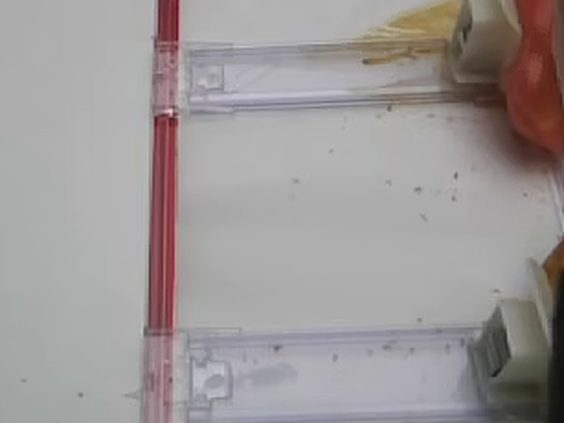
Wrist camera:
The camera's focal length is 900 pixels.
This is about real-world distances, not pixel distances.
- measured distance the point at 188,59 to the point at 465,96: 13 centimetres.
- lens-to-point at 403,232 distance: 37 centimetres.
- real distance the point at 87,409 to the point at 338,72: 18 centimetres.
